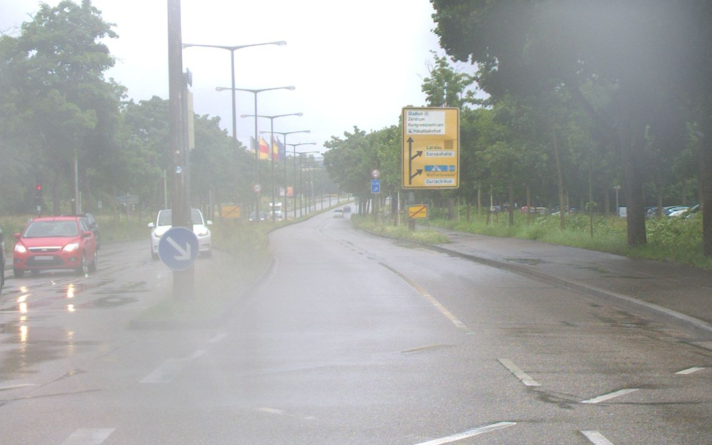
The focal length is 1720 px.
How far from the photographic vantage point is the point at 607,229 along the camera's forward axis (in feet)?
202

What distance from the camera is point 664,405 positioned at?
1350 centimetres

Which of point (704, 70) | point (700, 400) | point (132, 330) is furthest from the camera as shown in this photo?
point (704, 70)

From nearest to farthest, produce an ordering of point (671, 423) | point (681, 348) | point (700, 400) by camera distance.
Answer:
point (671, 423), point (700, 400), point (681, 348)

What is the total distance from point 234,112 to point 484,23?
78.7 ft

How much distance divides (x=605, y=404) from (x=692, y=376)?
274 centimetres

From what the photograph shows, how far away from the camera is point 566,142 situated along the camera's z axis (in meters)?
71.7

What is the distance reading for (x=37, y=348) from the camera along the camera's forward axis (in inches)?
920

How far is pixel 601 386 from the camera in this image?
1498 centimetres

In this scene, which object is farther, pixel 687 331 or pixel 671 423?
pixel 687 331

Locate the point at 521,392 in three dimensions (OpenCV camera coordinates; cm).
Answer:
(136, 139, 1420)

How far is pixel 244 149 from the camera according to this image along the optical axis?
76.9 feet

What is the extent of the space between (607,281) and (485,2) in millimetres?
17733

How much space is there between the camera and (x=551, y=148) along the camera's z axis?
232 feet

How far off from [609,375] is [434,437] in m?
5.01

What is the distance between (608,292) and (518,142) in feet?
135

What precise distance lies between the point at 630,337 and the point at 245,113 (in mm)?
6034

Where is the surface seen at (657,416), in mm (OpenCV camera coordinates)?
(2224, 1421, 12736)

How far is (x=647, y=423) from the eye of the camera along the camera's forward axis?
1233 cm

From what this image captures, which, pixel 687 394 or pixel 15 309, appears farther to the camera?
pixel 15 309

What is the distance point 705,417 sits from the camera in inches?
505

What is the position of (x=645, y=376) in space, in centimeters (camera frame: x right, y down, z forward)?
(269, 142, 1607)

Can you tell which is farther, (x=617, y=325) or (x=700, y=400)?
(x=617, y=325)
